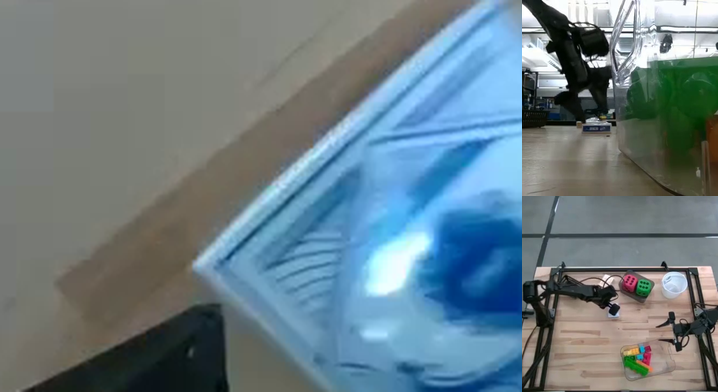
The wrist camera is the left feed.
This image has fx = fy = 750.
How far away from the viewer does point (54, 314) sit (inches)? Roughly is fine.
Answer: about 5 inches
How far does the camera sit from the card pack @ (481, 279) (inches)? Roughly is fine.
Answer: about 5 inches
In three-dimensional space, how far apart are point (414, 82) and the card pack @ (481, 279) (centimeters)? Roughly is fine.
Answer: about 3 centimeters
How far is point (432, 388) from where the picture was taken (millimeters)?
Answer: about 117 millimeters
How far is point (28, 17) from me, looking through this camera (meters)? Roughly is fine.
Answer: about 0.13 meters
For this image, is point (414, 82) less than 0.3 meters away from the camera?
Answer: yes
